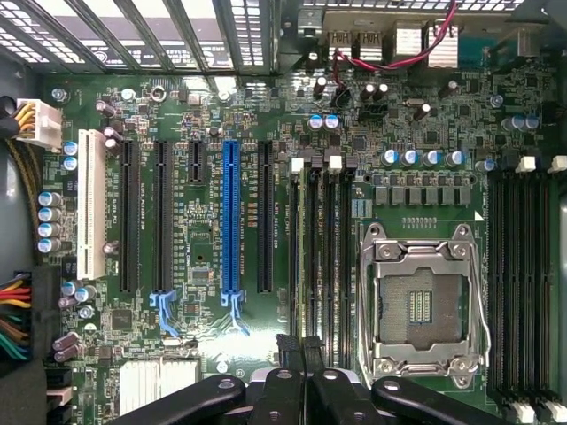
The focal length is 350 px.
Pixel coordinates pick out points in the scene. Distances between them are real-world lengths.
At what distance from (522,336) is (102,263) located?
0.865 ft

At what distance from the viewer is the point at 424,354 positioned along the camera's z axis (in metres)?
0.213

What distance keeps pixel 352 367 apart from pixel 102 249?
0.549 ft

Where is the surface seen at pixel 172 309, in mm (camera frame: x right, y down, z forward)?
(-68, 57, 213)

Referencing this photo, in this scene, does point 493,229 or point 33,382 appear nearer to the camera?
point 33,382

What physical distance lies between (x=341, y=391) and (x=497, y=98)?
0.703 ft

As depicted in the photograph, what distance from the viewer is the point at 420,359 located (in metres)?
0.212

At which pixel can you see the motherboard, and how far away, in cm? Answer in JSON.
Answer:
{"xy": [199, 257], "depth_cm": 21.3}

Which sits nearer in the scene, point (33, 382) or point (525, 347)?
point (33, 382)

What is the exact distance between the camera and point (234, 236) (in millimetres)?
209

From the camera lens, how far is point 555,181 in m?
0.220

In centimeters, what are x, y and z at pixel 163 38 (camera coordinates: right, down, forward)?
(-6.0, -9.0, 17.5)

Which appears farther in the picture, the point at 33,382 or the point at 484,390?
the point at 484,390

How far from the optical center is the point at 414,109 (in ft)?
0.719

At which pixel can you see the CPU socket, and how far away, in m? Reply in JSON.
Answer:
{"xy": [424, 305], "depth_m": 0.215}

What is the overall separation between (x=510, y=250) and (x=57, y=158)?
0.939 feet

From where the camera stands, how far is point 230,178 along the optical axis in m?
0.210

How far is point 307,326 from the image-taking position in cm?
21.5

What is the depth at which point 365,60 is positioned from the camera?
0.669ft
